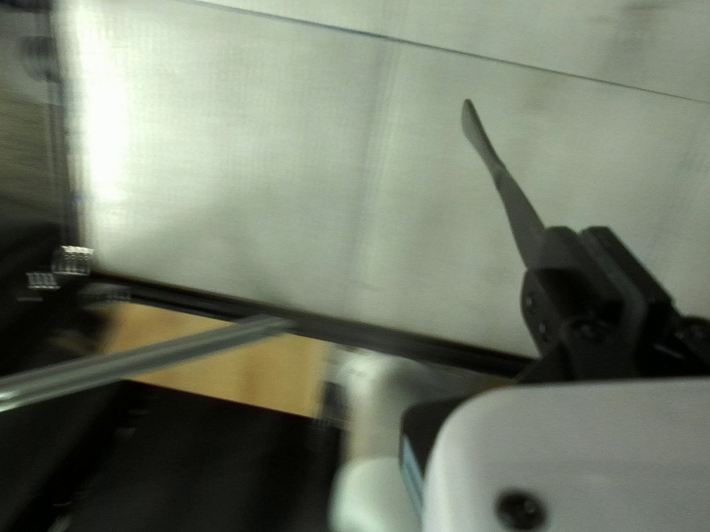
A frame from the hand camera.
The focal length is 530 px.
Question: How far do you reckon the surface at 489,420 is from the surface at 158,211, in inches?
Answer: 22.4 in

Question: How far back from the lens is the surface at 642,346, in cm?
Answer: 12.0 cm

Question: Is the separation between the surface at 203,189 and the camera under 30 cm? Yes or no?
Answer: No

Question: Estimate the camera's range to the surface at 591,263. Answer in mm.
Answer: 132 mm

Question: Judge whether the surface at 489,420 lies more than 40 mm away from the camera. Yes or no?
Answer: Yes

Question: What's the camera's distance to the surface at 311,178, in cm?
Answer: 55.6 cm

